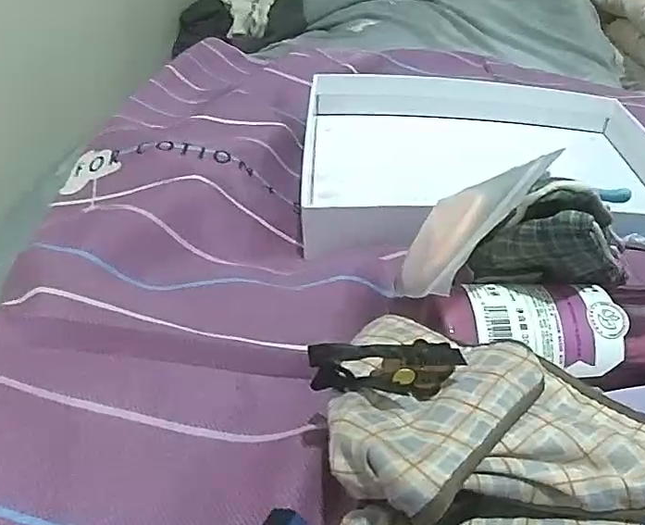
the surface at (476, 458) → the surface at (350, 171) length (inches): 12
depth of the surface at (536, 173) (inches): 8
the surface at (350, 171) camera range (inches): 16
the surface at (27, 415) camera range (inches): 7
